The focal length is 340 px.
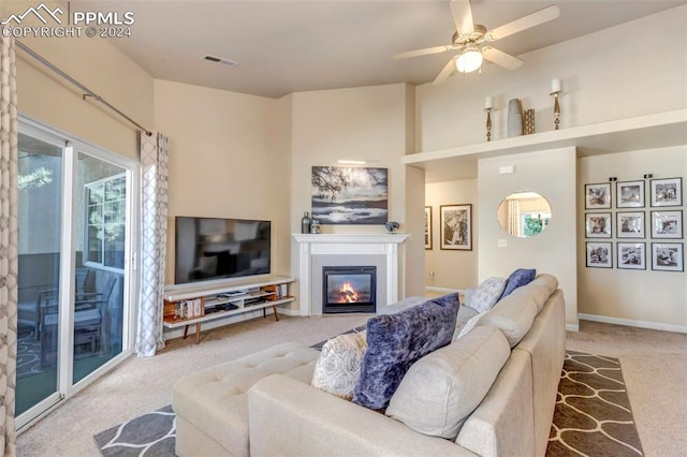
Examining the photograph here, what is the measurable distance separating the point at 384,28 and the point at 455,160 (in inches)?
88.5

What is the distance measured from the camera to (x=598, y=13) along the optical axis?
146 inches

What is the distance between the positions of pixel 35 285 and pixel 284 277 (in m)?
3.15

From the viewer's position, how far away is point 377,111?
17.6ft

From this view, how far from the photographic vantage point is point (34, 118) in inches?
89.7

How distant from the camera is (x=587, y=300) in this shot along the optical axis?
194 inches

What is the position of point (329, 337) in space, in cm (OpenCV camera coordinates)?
(-18, 134, 415)

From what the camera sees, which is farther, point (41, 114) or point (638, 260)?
point (638, 260)

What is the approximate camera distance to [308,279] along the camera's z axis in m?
5.15

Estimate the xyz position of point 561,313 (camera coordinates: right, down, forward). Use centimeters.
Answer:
(189, 74, 291)

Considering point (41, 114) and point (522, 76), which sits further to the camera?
point (522, 76)

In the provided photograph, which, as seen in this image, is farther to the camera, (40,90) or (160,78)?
(160,78)

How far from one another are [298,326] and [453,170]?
3718 mm

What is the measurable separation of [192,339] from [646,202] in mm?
6114

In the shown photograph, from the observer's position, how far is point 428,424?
1068 millimetres

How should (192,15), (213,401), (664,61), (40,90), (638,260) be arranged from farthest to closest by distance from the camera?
(638,260) → (664,61) → (192,15) → (40,90) → (213,401)

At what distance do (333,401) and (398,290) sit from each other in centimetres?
409

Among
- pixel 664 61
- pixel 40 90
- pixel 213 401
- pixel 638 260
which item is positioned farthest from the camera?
pixel 638 260

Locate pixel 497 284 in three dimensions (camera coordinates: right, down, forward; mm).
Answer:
(1601, 586, 3492)

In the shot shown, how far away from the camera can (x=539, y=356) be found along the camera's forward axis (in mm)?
1727

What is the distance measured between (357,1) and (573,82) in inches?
122

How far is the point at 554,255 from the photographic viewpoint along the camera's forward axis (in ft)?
14.7

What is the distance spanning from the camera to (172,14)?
125 inches
